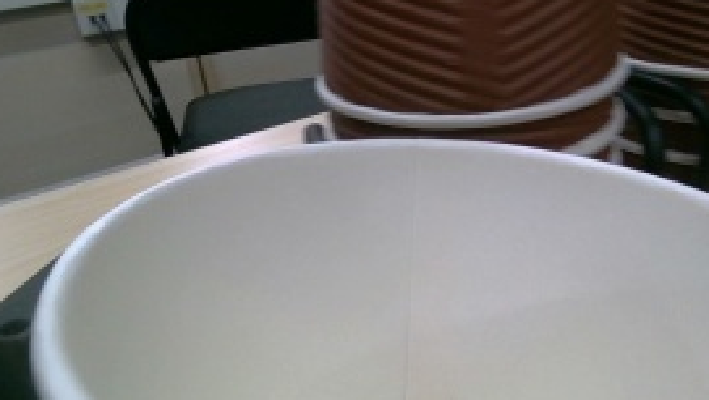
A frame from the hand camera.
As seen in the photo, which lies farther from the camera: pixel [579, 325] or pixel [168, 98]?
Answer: pixel [168, 98]
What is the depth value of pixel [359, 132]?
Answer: 14.9 cm
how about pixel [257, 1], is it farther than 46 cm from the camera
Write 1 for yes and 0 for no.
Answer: 1
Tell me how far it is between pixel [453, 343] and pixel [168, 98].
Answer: 153.2 cm
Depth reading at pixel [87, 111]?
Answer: 146.8 cm
